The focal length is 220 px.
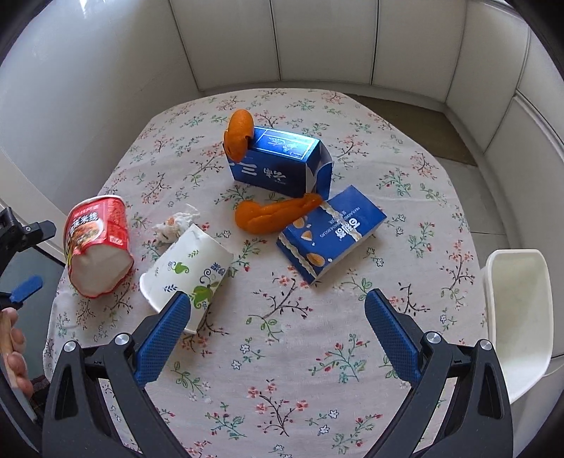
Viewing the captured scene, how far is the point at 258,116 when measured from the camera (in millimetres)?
324

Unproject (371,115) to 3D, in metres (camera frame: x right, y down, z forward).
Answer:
(0.166, -0.210, 0.320)

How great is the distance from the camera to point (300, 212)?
0.21 metres

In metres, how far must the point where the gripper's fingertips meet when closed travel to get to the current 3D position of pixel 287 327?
0.07

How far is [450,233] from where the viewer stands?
202 mm

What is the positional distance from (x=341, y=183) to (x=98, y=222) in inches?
11.47

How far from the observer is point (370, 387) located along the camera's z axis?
0.14 m

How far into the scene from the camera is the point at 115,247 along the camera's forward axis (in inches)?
7.28

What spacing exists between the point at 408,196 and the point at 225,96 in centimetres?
38.1

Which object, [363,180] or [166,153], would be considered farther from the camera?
[166,153]

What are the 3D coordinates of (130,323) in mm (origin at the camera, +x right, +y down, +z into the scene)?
(-170, 104, 193)

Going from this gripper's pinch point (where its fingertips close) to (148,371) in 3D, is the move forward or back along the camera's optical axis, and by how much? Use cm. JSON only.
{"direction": "back", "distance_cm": 7.2}

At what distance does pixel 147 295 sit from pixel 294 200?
16.7 centimetres

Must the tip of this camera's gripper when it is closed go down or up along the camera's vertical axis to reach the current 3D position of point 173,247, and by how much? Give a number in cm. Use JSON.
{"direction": "up", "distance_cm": 2.4}

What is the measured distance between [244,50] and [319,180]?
0.84m

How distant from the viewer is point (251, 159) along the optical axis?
0.749 feet

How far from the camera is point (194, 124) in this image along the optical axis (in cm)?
33.9

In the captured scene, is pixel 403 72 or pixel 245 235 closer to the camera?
pixel 245 235

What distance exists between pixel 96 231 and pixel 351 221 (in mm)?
272

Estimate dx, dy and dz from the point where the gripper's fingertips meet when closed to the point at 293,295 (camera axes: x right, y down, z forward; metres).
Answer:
(0.013, 0.021, 0.067)

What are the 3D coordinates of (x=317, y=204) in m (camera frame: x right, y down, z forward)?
(0.041, -0.029, 0.217)

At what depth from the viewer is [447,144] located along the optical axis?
62.6 centimetres

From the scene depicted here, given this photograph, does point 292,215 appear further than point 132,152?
No

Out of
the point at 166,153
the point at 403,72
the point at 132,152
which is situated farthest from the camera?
the point at 403,72

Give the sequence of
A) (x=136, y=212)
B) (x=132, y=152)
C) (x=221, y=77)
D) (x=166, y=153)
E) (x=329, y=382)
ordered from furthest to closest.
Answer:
1. (x=221, y=77)
2. (x=132, y=152)
3. (x=166, y=153)
4. (x=136, y=212)
5. (x=329, y=382)

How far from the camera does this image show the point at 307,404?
0.476 feet

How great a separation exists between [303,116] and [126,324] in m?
0.39
